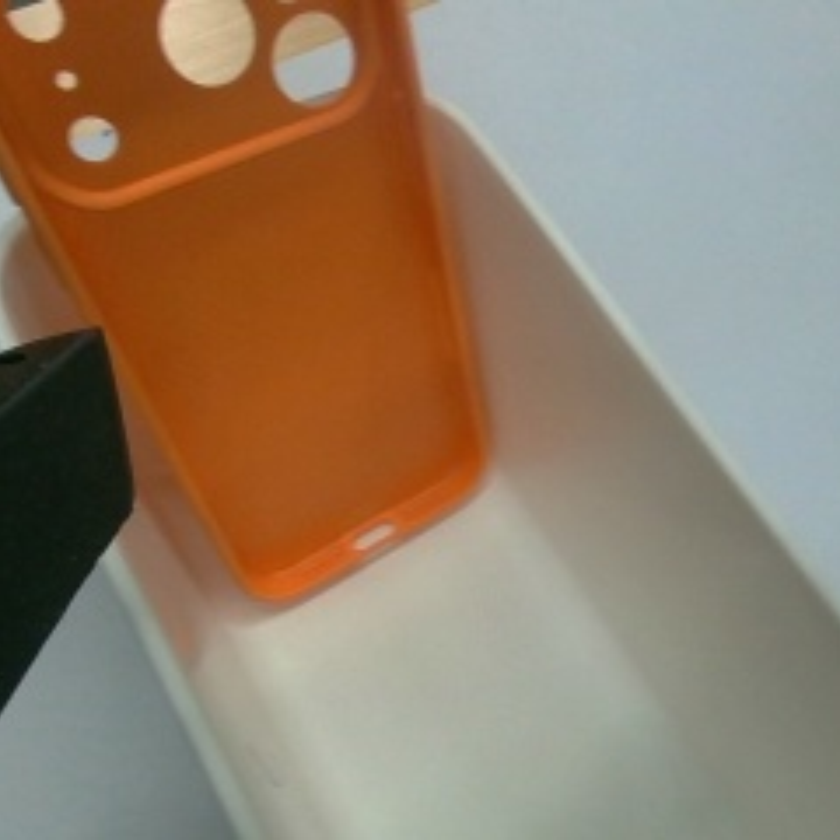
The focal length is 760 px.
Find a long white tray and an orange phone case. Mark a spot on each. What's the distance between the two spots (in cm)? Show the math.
Long white tray: pixel (586, 673), depth: about 20.0 cm
Orange phone case: pixel (236, 225), depth: about 14.7 cm
Difference across the image: about 13.0 cm
Depth difference = 20.0 - 14.7 = 5.3 cm
Straight-line distance = sqrt(difference across the image^2 + depth difference^2) = sqrt(13.0^2 + 5.3^2) = 14.0 cm
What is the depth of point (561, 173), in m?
0.27
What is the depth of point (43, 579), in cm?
7.4
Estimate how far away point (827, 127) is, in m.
0.30
